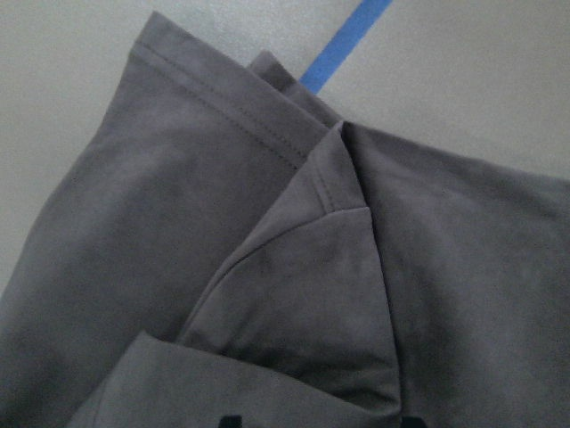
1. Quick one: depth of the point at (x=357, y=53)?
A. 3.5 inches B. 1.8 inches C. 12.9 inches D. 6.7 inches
D.
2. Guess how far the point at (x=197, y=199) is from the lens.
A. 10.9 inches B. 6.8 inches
B.
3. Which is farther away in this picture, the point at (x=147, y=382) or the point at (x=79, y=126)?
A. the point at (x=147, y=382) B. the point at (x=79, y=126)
B.
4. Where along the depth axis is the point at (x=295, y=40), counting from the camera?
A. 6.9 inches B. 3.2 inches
A.
